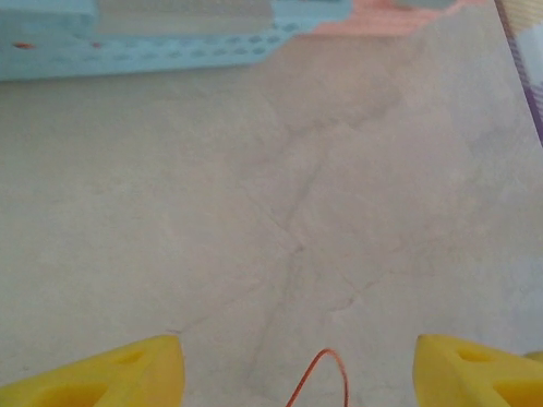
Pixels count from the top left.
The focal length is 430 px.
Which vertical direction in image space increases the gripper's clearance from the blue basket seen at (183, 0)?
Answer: down
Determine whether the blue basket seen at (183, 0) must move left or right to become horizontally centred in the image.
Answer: right
